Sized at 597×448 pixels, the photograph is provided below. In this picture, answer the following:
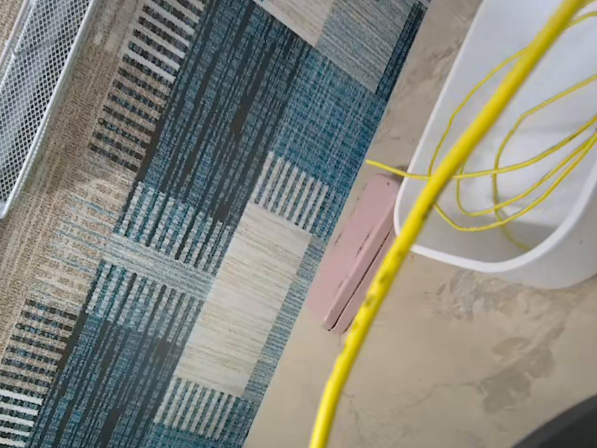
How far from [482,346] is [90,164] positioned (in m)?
0.470

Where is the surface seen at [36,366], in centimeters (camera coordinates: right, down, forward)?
(-33.1, 17.0, 54.7)

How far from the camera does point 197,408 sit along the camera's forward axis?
63.4cm

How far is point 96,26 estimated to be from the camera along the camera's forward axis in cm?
54.2

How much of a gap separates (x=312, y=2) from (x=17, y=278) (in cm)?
49.7

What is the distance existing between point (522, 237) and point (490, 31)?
164 millimetres

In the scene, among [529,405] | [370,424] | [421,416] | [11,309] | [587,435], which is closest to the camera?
[587,435]

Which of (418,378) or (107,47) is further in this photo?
(107,47)

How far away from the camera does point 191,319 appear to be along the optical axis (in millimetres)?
617

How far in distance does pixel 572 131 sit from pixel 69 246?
53.0 cm

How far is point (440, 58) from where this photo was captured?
1.793ft

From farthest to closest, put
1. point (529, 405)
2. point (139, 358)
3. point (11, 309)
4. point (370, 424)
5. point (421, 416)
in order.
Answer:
1. point (139, 358)
2. point (11, 309)
3. point (370, 424)
4. point (421, 416)
5. point (529, 405)

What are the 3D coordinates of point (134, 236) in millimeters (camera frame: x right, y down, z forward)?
(-210, 18, 579)

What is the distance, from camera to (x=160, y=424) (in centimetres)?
61.6

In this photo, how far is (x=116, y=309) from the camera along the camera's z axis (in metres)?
0.577

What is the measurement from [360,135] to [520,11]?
0.309 metres

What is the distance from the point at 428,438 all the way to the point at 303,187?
394mm

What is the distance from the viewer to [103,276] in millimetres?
569

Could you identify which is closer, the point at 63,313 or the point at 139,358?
the point at 63,313

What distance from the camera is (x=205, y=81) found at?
0.595 metres

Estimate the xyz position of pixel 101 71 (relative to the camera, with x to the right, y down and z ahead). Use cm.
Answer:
(-23.0, -16.1, 54.8)

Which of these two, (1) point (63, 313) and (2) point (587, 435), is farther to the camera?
(1) point (63, 313)

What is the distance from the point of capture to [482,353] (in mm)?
328
